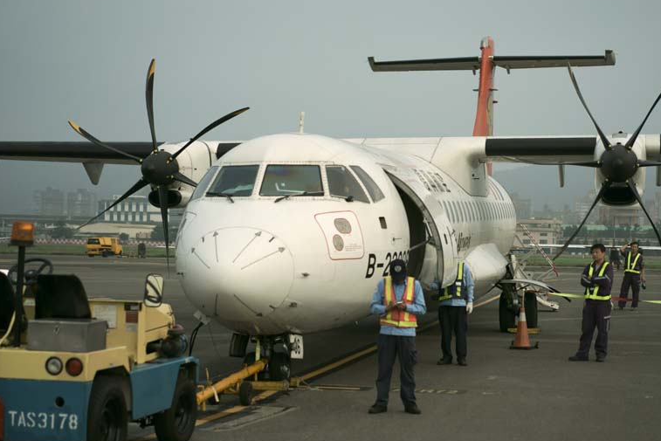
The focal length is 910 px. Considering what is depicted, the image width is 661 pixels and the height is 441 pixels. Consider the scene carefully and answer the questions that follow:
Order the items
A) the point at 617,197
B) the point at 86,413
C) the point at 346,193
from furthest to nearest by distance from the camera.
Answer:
1. the point at 617,197
2. the point at 346,193
3. the point at 86,413

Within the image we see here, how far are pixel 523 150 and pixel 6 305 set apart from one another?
41.5 ft

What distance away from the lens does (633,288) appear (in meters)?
23.2

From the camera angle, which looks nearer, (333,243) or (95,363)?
(95,363)

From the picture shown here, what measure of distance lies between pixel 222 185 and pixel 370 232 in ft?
6.12

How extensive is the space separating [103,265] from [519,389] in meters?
36.9

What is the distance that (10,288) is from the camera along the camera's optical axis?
24.2 feet

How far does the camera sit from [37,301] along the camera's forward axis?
24.0 feet

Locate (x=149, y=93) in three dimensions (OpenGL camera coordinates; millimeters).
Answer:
(-3229, 2262, -16515)

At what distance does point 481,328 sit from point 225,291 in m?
10.6

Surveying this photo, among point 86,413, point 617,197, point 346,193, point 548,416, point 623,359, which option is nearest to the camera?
point 86,413

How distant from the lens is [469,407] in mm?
9763

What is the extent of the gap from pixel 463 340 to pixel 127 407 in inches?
272

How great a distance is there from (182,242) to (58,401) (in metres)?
3.62

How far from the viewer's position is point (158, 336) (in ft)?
26.7

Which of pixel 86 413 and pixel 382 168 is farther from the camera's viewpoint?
pixel 382 168

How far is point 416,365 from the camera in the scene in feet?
43.1

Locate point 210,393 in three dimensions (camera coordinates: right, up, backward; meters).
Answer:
(-1.20, -1.74, -9.20)

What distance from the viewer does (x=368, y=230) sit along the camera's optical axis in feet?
36.1

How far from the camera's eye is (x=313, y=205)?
34.4 feet

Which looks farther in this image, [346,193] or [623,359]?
[623,359]

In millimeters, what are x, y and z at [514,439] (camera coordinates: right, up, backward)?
(1650, -1963, -8094)

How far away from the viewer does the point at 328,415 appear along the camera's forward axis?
9.36m
